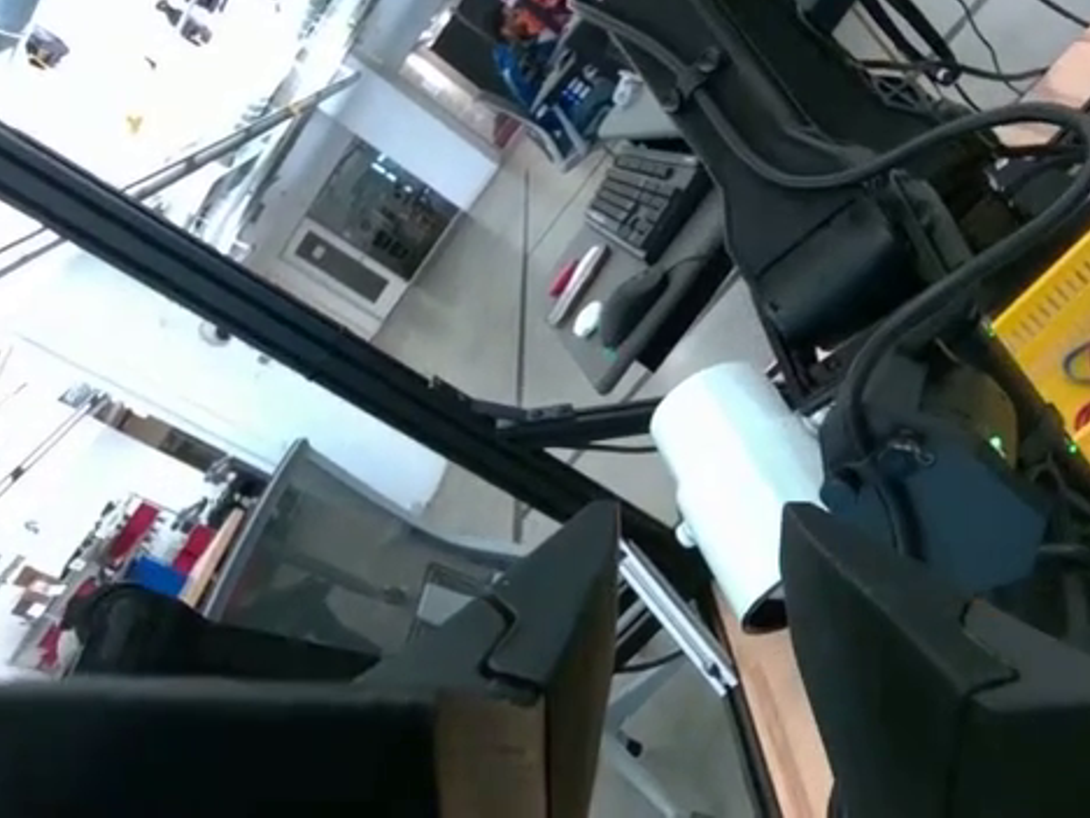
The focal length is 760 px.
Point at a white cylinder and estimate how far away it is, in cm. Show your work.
Pixel: (739, 448)
Endpoints: (715, 366), (783, 625)
Apparent size = √((783 - 715)² + (625 - 366)²) = 268 px
Physical size ≈ 17.2 cm
Distance = focal length × physical size / apparent size = 760 × 17.2 / 268 = 48.8 cm
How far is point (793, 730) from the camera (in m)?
0.503
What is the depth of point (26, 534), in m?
4.349
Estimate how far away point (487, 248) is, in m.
5.074
